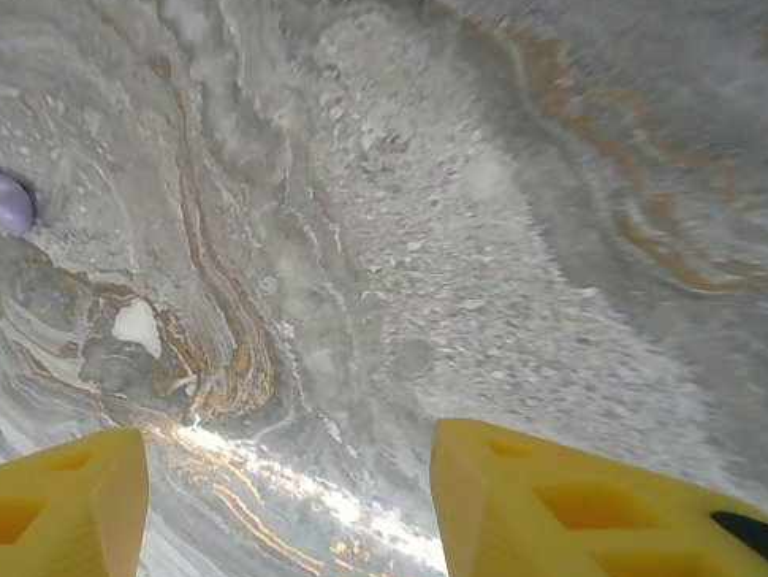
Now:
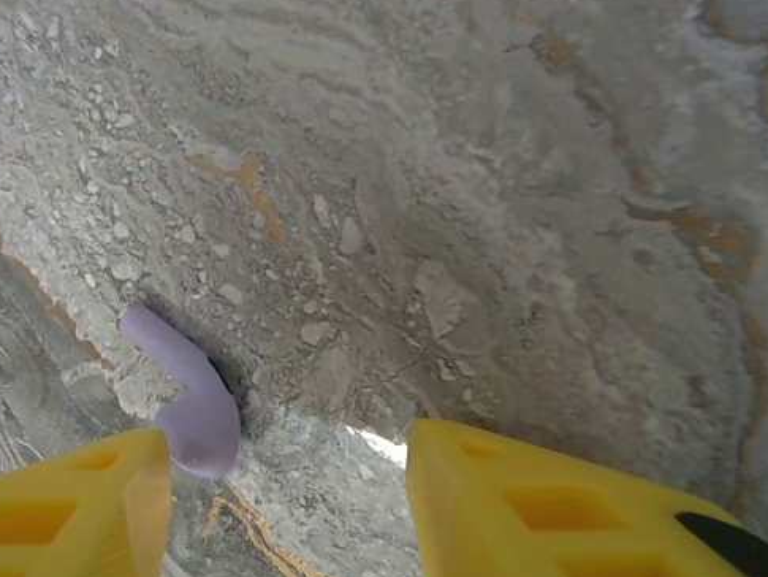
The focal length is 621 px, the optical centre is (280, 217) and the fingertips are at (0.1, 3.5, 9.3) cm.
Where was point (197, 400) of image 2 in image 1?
[10, 196]
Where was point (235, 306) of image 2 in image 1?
[26, 156]
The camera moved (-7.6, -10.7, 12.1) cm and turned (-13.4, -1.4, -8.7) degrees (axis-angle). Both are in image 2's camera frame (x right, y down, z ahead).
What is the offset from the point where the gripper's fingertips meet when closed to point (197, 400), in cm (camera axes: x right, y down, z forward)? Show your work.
Match in image 1: (10, 196)
Lens distortion: small
Without the rotation = (10, 196) rotated by (13.4, 1.4, 8.7) degrees = (34, 7)
Parallax in y = 7 - 400 = -393 px
Pixels from centre = 7 - 217 = -210 px
Depth = (focal length * move down - pixels from centre * move ahead) / parallax = (621 * (-10.7) - (-210) * 12.1) / (-393) = (-6644.7 - (-2541)) / (-393) = -4103.7 / (-393) = 10.4 cm
Right of the camera = (x - centre x) * depth / focal length = (197 - 280) * 10.4 / 621 = -1.4 cm
Down from the camera = (y - centre y) * depth / focal length = (400 - 217) * 10.4 / 621 = 3.1 cm
From the fingertips = (right, down, depth) - fingertips = (-1.4, 3.1, 10.4) - (0.1, 3.5, 9.3) = (-1.5, -0.4, 1.1) cm
Is that point where the fingertips would close? maybe
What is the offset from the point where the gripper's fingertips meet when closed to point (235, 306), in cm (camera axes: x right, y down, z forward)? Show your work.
Match in image 1: (26, 156)
Lens distortion: small
Without the rotation = (26, 156) rotated by (13.4, 1.4, 8.7) degrees = (53, -35)
Parallax in y = -35 - 306 = -341 px
Pixels from centre = -35 - 217 = -252 px
Depth = (focal length * move down - pixels from centre * move ahead) / parallax = (621 * (-10.7) - (-252) * 12.1) / (-341) = (-6644.7 - (-3049.2)) / (-341) = -3595.5 / (-341) = 10.5 cm
Right of the camera = (x - centre x) * depth / focal length = (235 - 280) * 10.5 / 621 = -0.8 cm
Down from the camera = (y - centre y) * depth / focal length = (306 - 217) * 10.5 / 621 = 1.5 cm
From the fingertips = (right, down, depth) - fingertips = (-0.8, 1.5, 10.5) - (0.1, 3.5, 9.3) = (-0.9, -2.0, 1.2) cm
Is that point where the fingertips would close? no
